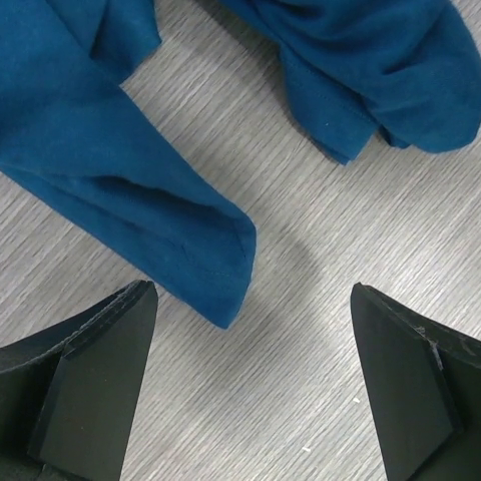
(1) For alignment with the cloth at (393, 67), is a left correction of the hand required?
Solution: No
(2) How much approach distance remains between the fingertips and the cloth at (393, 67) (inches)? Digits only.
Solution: 2.4
